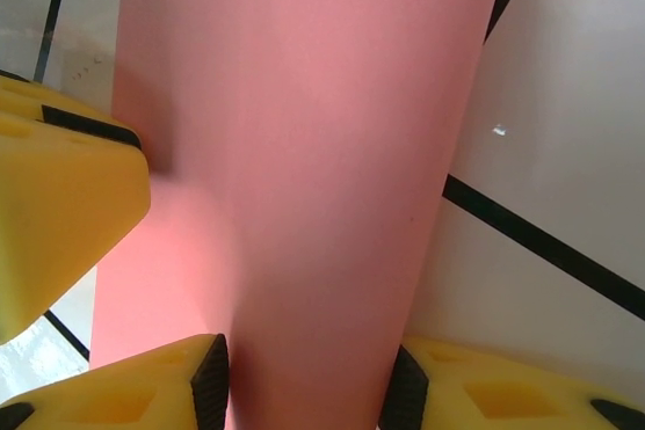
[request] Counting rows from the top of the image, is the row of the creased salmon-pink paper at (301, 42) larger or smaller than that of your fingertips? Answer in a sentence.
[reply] The row number is smaller for the creased salmon-pink paper at (301, 42).
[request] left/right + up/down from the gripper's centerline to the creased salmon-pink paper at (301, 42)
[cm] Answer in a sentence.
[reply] To point right at the creased salmon-pink paper at (301, 42), I need to shift 0.2 centimetres to the left and 5.9 centimetres up.
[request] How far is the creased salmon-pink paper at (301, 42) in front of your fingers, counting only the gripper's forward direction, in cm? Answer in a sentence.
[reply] Counting only the direction the gripper points, the creased salmon-pink paper at (301, 42) is ahead of the jaw tips by 1.4 centimetres.
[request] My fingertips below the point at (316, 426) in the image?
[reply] No.
